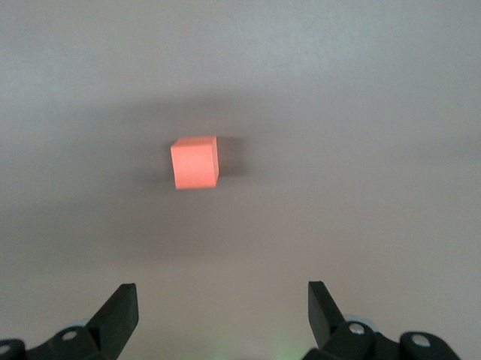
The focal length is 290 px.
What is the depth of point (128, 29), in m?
0.41
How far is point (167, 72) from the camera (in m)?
0.43
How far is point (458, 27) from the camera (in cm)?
39.7
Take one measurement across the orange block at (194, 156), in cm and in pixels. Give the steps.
Real size: about 7.9 cm
Edges: (193, 137), (196, 187)
Size in the image = sqrt((196 - 193)^2 + (187 - 137)^2) = 50 px
